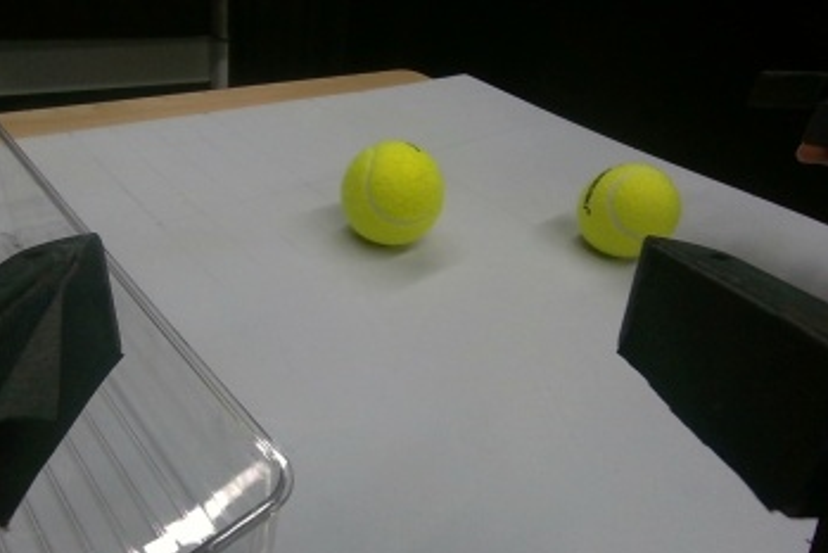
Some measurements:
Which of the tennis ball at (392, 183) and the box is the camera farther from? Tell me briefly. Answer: Farther: the tennis ball
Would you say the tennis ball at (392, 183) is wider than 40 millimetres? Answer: Yes
